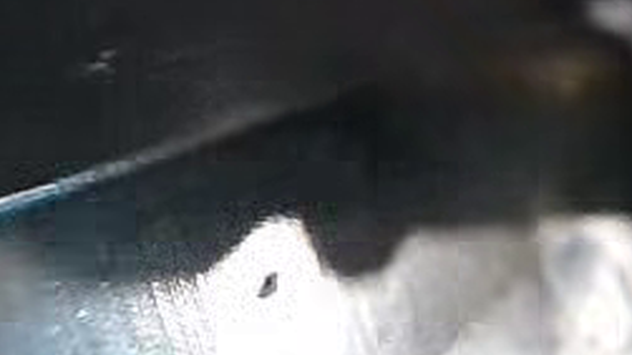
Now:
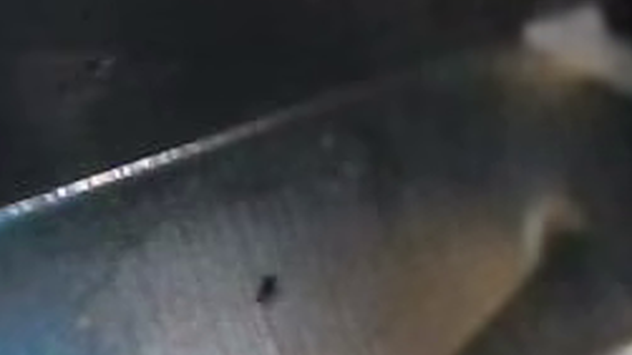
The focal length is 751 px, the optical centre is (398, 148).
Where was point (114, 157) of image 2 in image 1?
on the gripper
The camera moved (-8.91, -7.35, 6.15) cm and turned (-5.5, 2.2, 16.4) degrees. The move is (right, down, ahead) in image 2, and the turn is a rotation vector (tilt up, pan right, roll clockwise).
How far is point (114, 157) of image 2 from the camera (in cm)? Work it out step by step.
Match in image 1: it moves with the camera, so can't triangulate
Depth ≈ 6.0 cm
